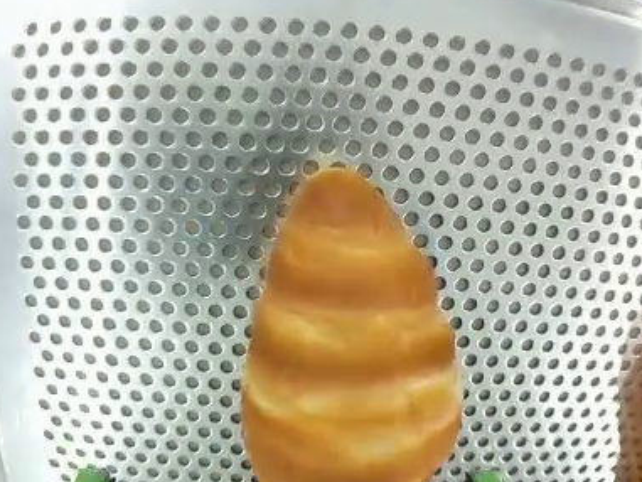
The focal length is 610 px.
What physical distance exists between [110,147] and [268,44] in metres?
0.057

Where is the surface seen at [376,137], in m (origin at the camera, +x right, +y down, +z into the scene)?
(0.017, -0.031, 0.183)

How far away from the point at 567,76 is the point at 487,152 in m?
0.037

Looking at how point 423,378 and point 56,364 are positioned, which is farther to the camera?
point 56,364

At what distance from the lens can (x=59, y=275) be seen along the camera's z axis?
0.623 ft

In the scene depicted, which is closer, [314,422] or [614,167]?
[314,422]

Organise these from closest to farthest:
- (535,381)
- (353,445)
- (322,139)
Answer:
(353,445)
(322,139)
(535,381)

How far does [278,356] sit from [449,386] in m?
0.051

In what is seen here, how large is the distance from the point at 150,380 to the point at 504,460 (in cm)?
13.9

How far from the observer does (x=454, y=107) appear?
0.597ft

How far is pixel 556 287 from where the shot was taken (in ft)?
0.658

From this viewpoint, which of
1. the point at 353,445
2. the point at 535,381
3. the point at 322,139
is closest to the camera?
the point at 353,445

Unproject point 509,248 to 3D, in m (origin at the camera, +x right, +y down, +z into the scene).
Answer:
(0.063, 0.002, 0.199)

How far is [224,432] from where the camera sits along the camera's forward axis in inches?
8.44

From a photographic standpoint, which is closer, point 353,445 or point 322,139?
point 353,445

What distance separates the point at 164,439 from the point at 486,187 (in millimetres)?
143

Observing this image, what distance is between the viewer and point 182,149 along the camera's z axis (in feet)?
0.593

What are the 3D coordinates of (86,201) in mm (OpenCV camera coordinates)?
(-75, -14, 186)

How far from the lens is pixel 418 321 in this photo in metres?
0.166

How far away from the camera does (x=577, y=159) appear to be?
0.188 meters

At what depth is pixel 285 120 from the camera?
18.2 centimetres

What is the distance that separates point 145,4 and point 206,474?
0.547 ft

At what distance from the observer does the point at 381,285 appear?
162 millimetres
